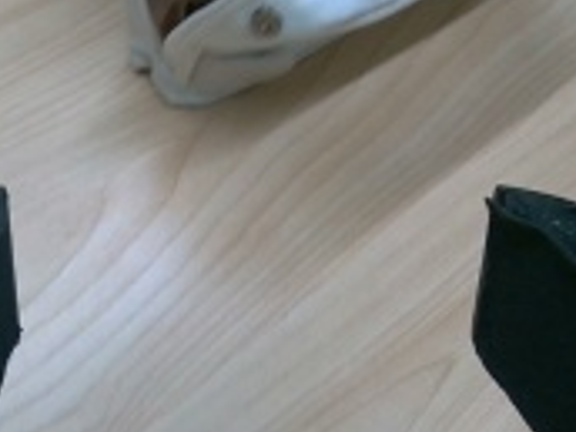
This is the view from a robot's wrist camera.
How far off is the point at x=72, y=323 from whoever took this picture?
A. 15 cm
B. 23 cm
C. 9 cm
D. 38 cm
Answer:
B
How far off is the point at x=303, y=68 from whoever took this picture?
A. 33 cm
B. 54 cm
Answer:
A
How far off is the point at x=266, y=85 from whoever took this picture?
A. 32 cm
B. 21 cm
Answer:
A
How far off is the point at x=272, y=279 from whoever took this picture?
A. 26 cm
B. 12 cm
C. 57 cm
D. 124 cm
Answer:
A
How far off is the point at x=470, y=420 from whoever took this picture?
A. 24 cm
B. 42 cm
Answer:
A
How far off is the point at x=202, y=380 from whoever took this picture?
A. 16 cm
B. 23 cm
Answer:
B
